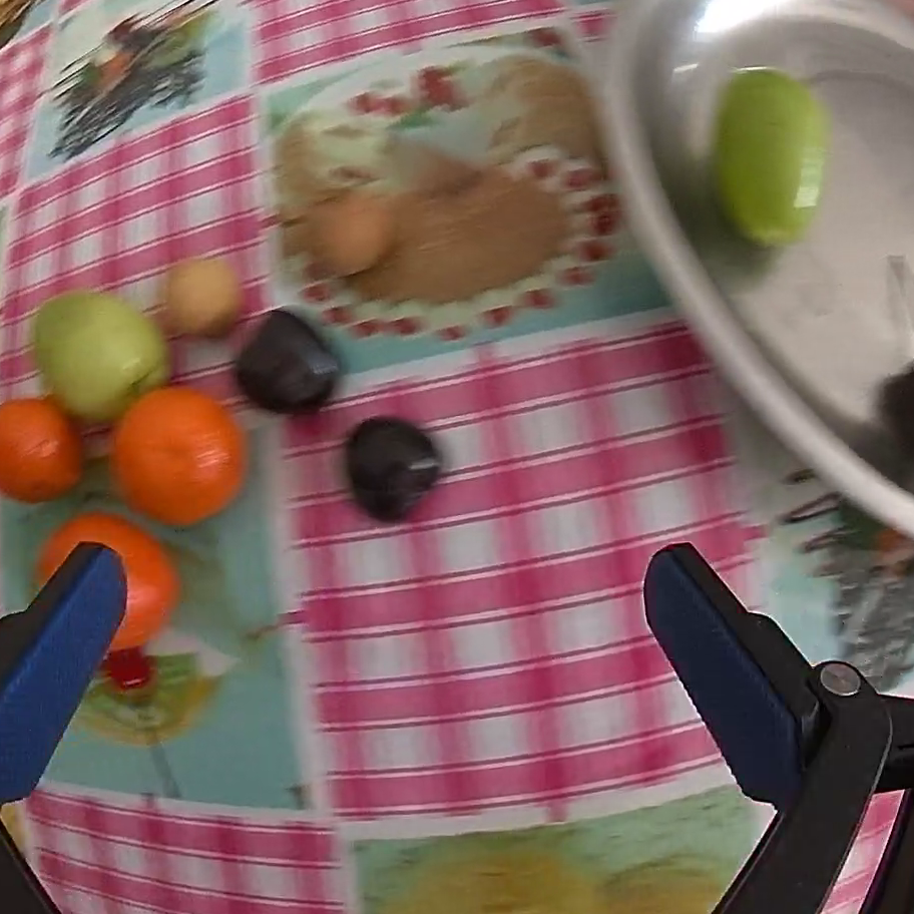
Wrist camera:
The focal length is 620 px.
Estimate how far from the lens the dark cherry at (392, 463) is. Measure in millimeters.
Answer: 146 millimeters
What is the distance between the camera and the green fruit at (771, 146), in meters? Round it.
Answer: 0.13 meters
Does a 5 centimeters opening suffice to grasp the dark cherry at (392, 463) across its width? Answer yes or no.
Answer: yes
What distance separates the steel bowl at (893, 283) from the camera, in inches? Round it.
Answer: 6 inches
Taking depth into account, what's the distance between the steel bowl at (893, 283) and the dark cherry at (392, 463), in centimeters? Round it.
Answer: 17 centimeters
